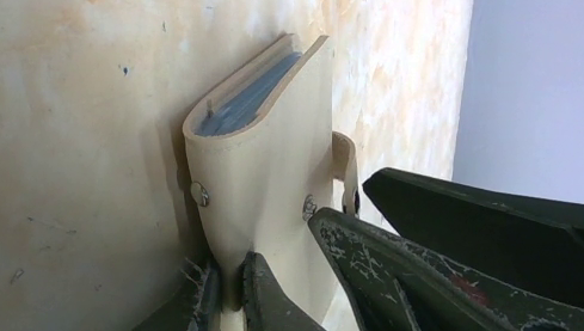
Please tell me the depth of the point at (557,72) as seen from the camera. 0.589 meters
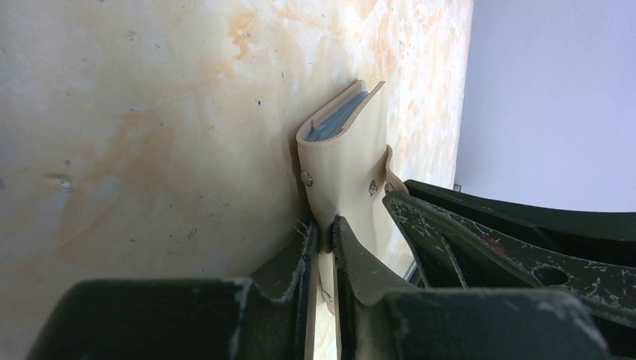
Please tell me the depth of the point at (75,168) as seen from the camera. 0.066 meters
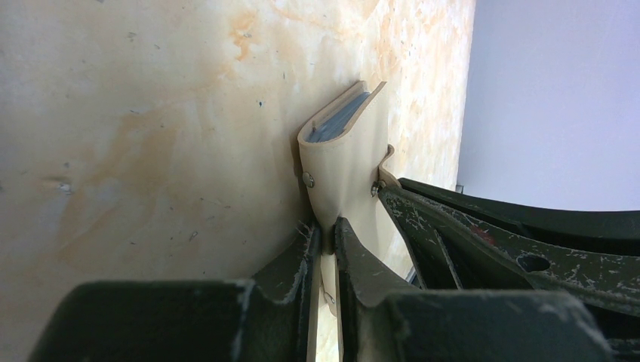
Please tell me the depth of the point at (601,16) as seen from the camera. 0.469 meters
